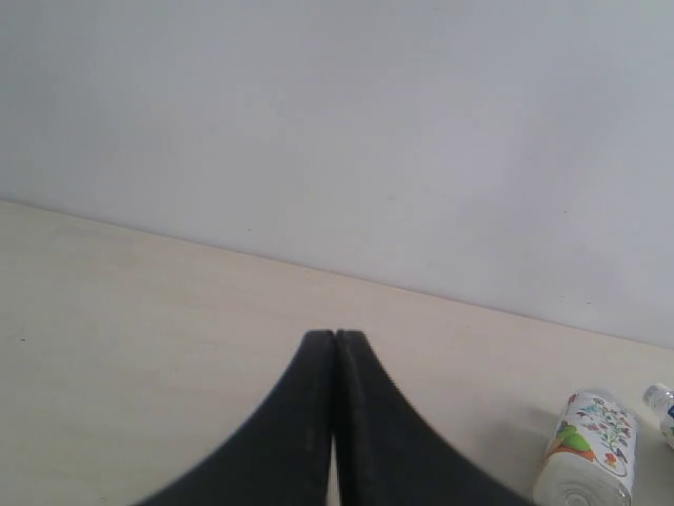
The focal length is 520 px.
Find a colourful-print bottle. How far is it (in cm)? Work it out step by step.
Pixel: (590, 459)
Edges: (549, 445), (636, 455)
Size in pixels = sqrt((636 - 549)**2 + (455 - 445)**2) = 88 px
Real size ~ 7.1 cm
Distance = focal length * real size / size in pixels = 520 * 7.1 / 88 = 42.0 cm
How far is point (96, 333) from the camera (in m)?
0.461
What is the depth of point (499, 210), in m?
0.671
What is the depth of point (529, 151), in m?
0.638
